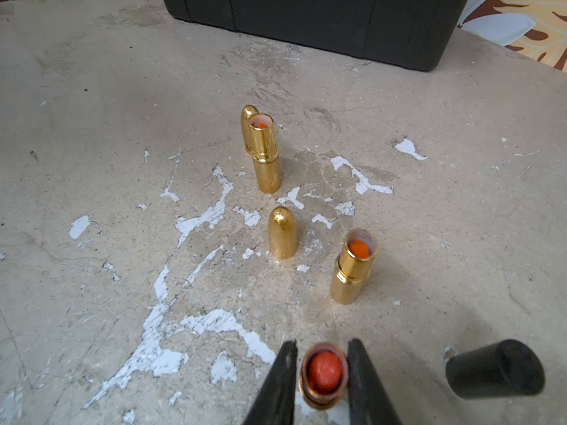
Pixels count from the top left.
### Is the black cap at [494, 370] leftward or rightward of the gripper? Tell me briefly.
right

### How far forward until the jaws are level with the black cap at [494, 370]? Tell me briefly.
About 0.4 in.

### How far must the fingertips go to be at the uncapped lipstick at [323, 372]? Tell me briefly.
About 0.3 in straight-line.

### If I want the jaws centered on the black cap at [494, 370] vertically in the wrist view, how far up or down do I go? Tell me briefly.
Just 0.9 in down.

